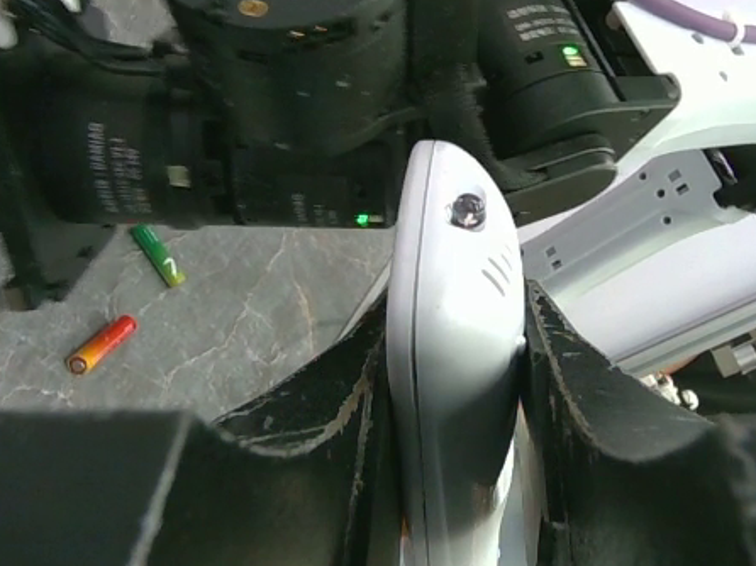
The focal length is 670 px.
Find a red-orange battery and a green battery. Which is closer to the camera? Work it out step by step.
Red-orange battery: pixel (92, 353), depth ≈ 31.4 cm
Green battery: pixel (155, 246), depth ≈ 39.4 cm
Depths: 31.4 < 39.4
Closer: red-orange battery
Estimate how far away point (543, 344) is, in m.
0.10
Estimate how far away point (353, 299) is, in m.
0.63
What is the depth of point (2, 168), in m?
0.18
